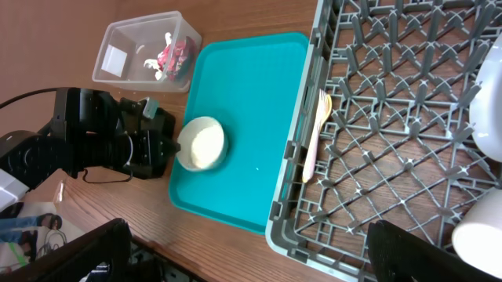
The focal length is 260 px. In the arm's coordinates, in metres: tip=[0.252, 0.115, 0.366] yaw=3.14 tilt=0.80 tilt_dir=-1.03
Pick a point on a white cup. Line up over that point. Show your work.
White cup: at (476, 236)
Going straight down, the gripper lands at: (356, 207)
Error right in the picture ≈ 0.122 m
Error up in the picture ≈ -0.024 m
Picture right, in the arm's axes = (cos(yaw), sin(yaw)) = (cos(3.14), sin(3.14)) = (-1.000, 0.002)
Picture up, in the arm's axes = (-sin(yaw), cos(yaw)) = (-0.002, -1.000)
Move = error right * picture right + error up * picture up = 0.122 * (-1.000, 0.002) + (-0.024) * (-0.002, -1.000) = (-0.122, 0.024) m
Goal = tip + move = (0.252, 0.115) + (-0.122, 0.024) = (0.130, 0.139) m
Length of the move = sqrt((-0.122)^2 + 0.024^2) = 0.124 m
Lined up before moving (within 0.02 m)? 0.124 >= 0.02, so no
